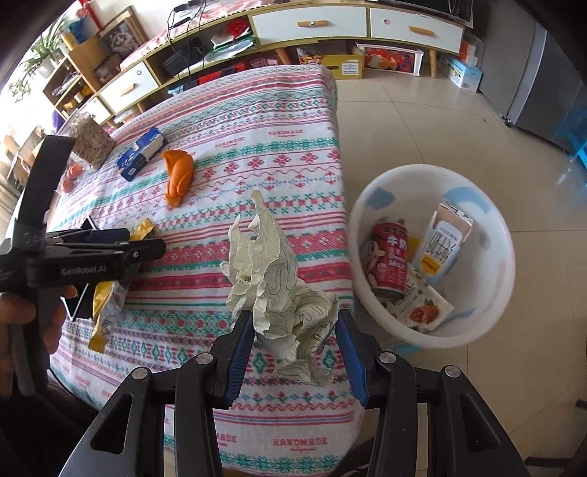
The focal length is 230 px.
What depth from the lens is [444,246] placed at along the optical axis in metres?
0.219

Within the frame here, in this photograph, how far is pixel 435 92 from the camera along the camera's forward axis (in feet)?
2.208

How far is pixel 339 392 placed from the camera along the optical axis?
0.463 ft

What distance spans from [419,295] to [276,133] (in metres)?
0.259

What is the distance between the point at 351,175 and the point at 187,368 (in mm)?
604

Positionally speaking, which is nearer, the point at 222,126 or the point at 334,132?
the point at 334,132

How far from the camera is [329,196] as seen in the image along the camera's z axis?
199mm

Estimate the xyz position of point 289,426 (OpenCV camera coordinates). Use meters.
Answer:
(-0.004, 0.126, 0.135)

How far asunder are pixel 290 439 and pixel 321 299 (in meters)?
0.118

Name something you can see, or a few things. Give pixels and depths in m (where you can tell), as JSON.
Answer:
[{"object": "snack packet", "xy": [421, 304], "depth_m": 0.240}, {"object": "crumpled paper", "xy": [278, 286], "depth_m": 0.099}, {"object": "carton", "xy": [444, 239], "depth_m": 0.217}, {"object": "tiled floor", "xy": [421, 121], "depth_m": 0.613}, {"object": "red can", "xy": [388, 257], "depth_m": 0.234}, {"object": "white bin", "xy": [492, 293]}]

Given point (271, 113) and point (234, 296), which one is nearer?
point (234, 296)

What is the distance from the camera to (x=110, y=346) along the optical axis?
0.587ft

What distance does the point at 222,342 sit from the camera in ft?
0.286

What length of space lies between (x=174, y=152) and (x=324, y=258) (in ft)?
0.699

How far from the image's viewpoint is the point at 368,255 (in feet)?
0.827

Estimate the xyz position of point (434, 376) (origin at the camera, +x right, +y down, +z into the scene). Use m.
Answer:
(0.053, 0.045, 0.065)

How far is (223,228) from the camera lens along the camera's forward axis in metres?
0.199

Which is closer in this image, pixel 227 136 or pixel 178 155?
pixel 178 155
